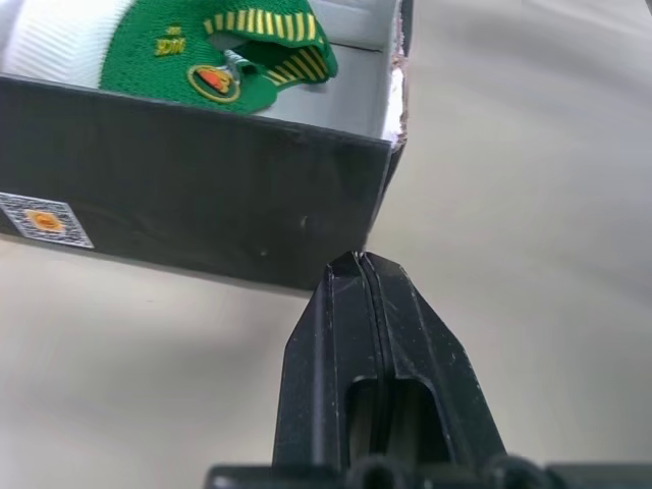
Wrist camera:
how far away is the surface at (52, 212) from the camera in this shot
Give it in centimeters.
12.4 centimeters
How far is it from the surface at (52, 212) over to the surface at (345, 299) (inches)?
4.1 inches
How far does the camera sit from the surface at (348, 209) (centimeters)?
10.4 centimeters
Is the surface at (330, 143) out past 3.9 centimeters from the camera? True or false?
true
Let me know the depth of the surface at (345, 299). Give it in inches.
2.8 inches
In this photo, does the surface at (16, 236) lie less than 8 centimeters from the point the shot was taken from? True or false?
false
